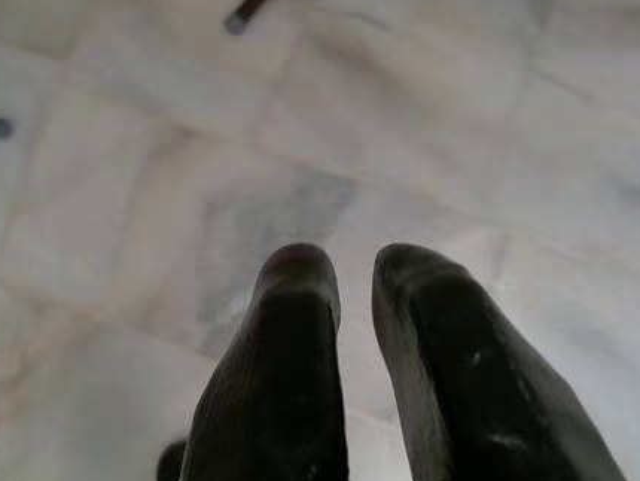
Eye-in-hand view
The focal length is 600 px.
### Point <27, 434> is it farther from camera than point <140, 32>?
nope

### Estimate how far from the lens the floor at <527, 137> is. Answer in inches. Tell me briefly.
About 29.0 inches from the camera.

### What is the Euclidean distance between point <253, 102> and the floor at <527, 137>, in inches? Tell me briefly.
Just about 13.5 inches.

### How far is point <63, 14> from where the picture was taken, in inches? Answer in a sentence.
It's about 33.0 inches away.

